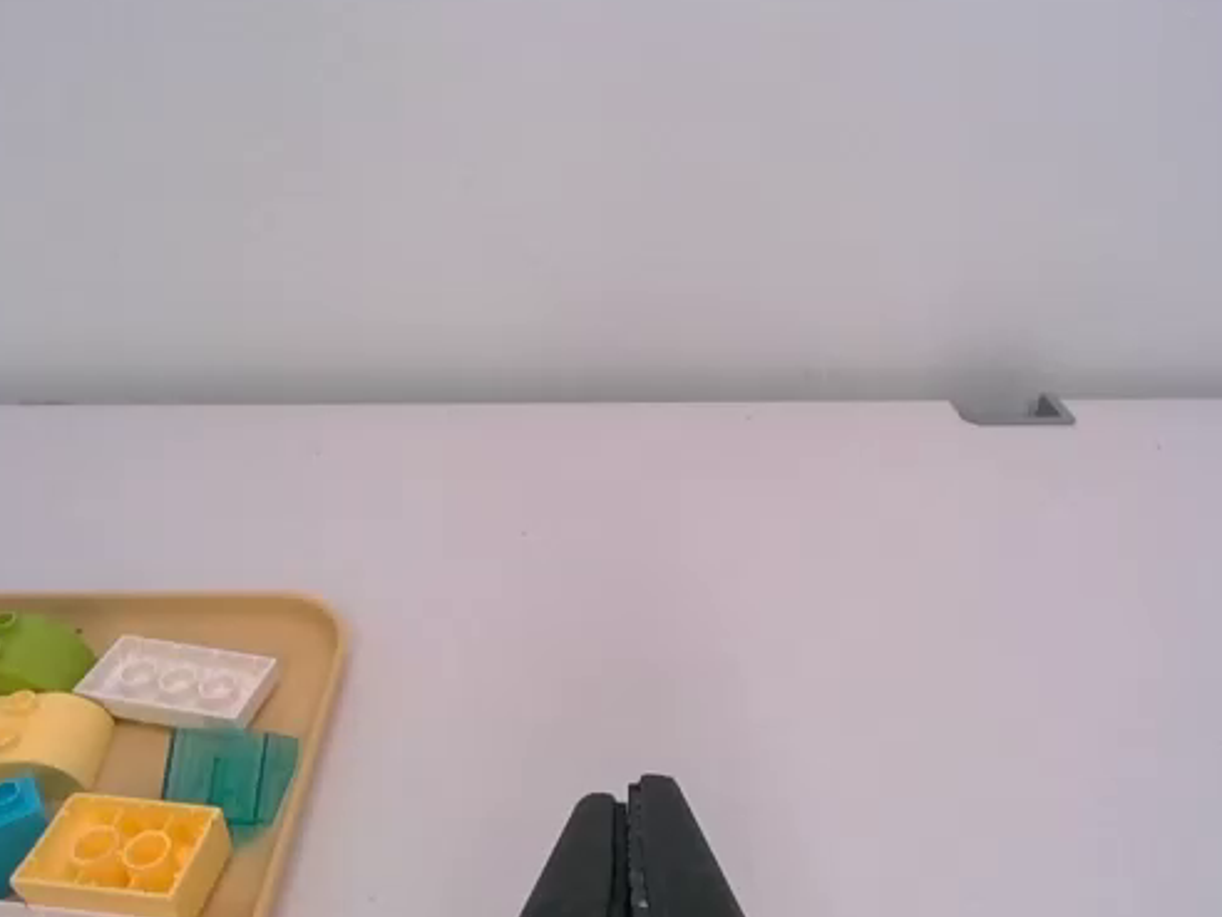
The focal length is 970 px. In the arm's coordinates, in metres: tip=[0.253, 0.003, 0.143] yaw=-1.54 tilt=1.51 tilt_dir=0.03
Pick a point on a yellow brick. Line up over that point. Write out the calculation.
Yellow brick: at (125, 848)
Going straight down, the gripper lands: below the image
Error right in the image ≈ -0.144 m
Error up in the image ≈ 0.125 m
Image right, in the arm's axes = (cos(yaw), sin(yaw)) = (cos(-1.54), sin(-1.54)) = (0.031, -1.000)
Image up, in the arm's axes = (-sin(yaw), cos(yaw)) = (1.000, 0.031)
Move = error right × image right + error up × image up = -0.144 × (0.031, -1.000) + 0.125 × (1.000, 0.031) = (0.121, 0.148) m
Goal = tip + move = (0.253, 0.003) + (0.121, 0.148) = (0.374, 0.151) m
Distance to move = √(0.121² + 0.148²) = 0.191 m
Already lined up (within 0.02 m)? 0.191 ≥ 0.02, so no
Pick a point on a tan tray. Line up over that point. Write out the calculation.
Tan tray: at (319, 634)
Going straight down, the gripper lands: below the image
Error right in the image ≈ -0.123 m
Error up in the image ≈ 0.245 m
Image right, in the arm's axes = (cos(yaw), sin(yaw)) = (cos(-1.54), sin(-1.54)) = (0.031, -1.000)
Image up, in the arm's axes = (-sin(yaw), cos(yaw)) = (1.000, 0.031)
Move = error right × image right + error up × image up = -0.123 × (0.031, -1.000) + 0.245 × (1.000, 0.031) = (0.241, 0.131) m
Goal = tip + move = (0.253, 0.003) + (0.241, 0.131) = (0.494, 0.134) m
Distance to move = √(0.241² + 0.131²) = 0.274 m
Already lined up (within 0.02 m)? 0.274 ≥ 0.02, so no
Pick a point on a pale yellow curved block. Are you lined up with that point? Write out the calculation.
Pale yellow curved block: at (21, 741)
Going straight down, the gripper lands: below the image
Error right in the image ≈ -0.197 m
Error up in the image ≈ 0.167 m
Image right, in the arm's axes = (cos(yaw), sin(yaw)) = (cos(-1.54), sin(-1.54)) = (0.031, -1.000)
Image up, in the arm's axes = (-sin(yaw), cos(yaw)) = (1.000, 0.031)
Move = error right × image right + error up × image up = -0.197 × (0.031, -1.000) + 0.167 × (1.000, 0.031) = (0.161, 0.202) m
Goal = tip + move = (0.253, 0.003) + (0.161, 0.202) = (0.414, 0.205) m
Distance to move = √(0.161² + 0.202²) = 0.258 m
Lined up (within 0.02 m)? 0.258 ≥ 0.02, so no
